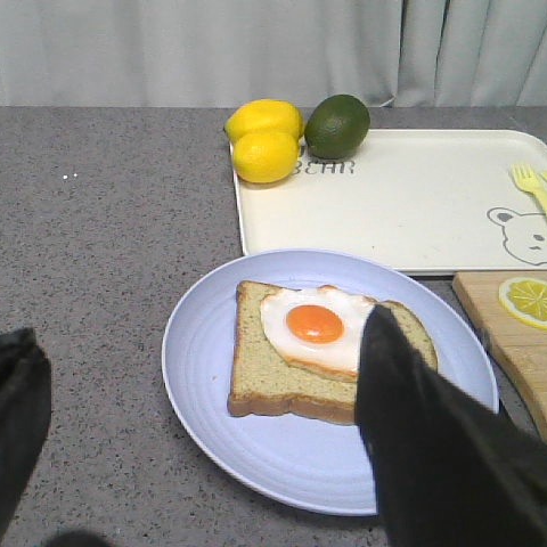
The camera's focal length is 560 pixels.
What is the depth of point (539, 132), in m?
0.727
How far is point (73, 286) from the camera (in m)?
0.479
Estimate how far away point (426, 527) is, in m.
0.086
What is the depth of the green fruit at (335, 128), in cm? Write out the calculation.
Actual span ≈ 7.6 cm
Opposite edges: (318, 157), (355, 98)
Span in the image = √((355 - 318)² + (157 - 98)²) = 70 px
Distance = focal length · actual span / span in the image = 560 · 7.6 / 70 = 60.8 cm
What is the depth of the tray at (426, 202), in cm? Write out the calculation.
Actual span ≈ 31.2 cm
Opposite edges: (237, 202), (535, 202)
Span in the image = 535 - 237 = 298 px
Distance = focal length · actual span / span in the image = 560 · 31.2 / 298 = 58.6 cm
